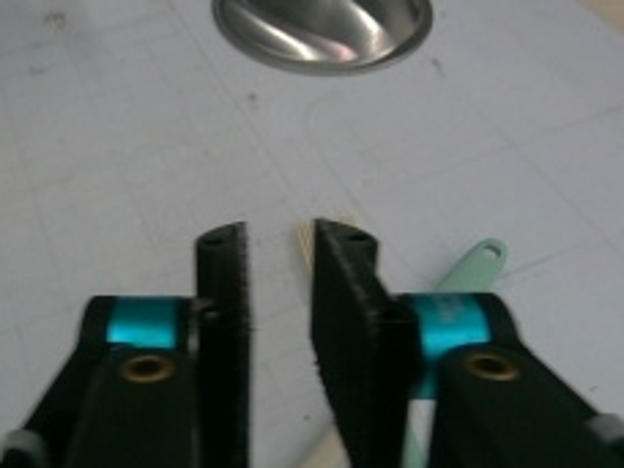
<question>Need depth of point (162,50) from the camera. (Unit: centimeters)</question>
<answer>Estimated at 37.4 cm.</answer>
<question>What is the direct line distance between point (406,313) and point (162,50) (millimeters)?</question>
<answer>My estimate is 338 mm.</answer>
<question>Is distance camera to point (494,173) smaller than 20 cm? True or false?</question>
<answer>False</answer>
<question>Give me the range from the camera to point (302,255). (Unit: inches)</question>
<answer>The depth is 11.3 in.</answer>
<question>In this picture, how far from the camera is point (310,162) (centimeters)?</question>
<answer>Maybe 32.5 cm.</answer>
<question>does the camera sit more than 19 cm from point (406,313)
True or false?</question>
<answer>False</answer>
